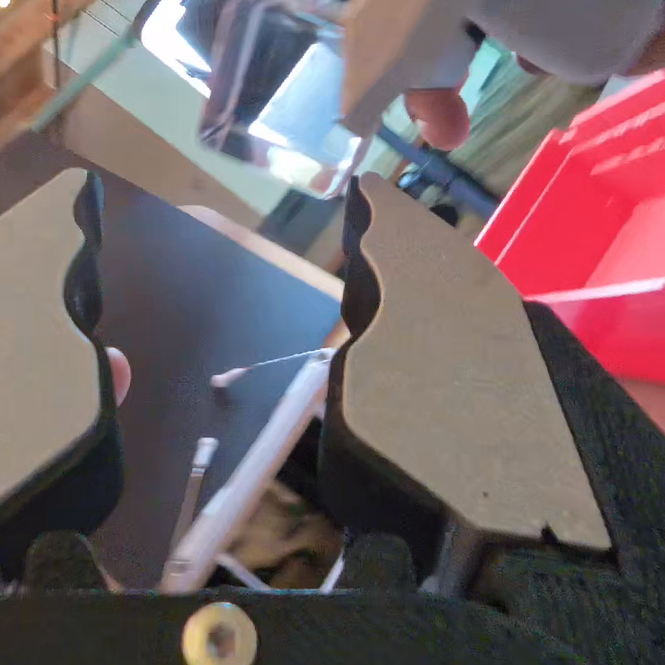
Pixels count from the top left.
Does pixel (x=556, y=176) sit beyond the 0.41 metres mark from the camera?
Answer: Yes.
